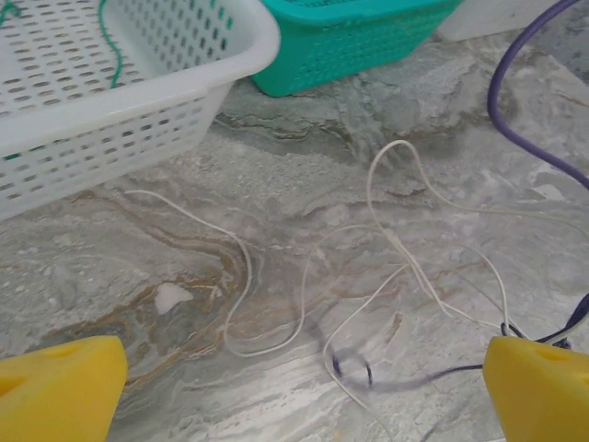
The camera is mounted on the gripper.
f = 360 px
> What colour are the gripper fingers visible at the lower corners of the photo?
The gripper fingers are yellow.
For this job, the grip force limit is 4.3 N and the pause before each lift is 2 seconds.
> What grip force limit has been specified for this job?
4.3 N
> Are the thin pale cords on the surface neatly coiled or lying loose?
Lying loose
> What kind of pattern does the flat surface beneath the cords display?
Marble-like veining
> Does the table @ (x=276, y=198) sit beyond the 11 cm mark from the camera? Reply YES or NO.
YES
